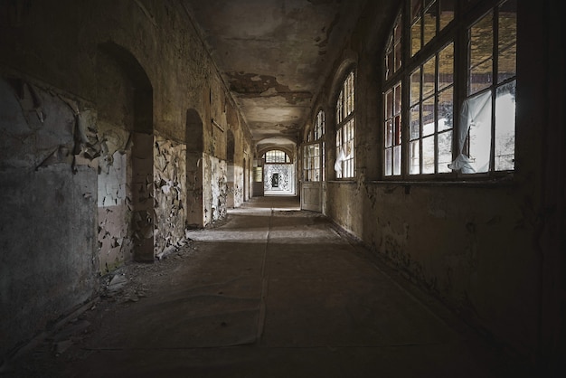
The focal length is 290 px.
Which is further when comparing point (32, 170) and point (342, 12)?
point (342, 12)

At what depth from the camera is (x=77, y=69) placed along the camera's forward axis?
7.32ft

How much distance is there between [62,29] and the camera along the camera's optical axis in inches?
82.3

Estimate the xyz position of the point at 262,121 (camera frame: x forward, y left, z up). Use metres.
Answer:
(13.23, 0.92, 3.05)

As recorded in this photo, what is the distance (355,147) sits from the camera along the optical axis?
16.5 ft

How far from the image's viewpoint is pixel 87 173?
2.37 metres

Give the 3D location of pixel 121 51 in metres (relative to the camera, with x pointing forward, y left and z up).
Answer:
(3.05, 1.69, 1.44)

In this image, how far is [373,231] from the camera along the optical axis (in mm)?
4207

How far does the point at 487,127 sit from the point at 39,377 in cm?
333

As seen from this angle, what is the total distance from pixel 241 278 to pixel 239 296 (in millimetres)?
491

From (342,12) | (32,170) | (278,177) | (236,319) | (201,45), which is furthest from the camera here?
(278,177)

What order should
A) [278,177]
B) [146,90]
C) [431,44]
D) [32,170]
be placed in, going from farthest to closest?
1. [278,177]
2. [146,90]
3. [431,44]
4. [32,170]

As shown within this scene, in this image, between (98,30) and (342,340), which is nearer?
(342,340)

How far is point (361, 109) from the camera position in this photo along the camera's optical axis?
4.69m

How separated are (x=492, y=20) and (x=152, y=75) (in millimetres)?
3467

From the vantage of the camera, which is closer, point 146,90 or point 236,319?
point 236,319

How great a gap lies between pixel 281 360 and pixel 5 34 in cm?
245

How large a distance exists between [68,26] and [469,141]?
3.27 metres

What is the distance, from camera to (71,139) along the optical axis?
220 centimetres

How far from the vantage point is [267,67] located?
7203mm

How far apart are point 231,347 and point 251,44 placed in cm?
574

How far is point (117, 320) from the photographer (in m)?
2.23

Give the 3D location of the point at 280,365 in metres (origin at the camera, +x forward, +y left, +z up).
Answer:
(1.70, 0.01, -1.03)
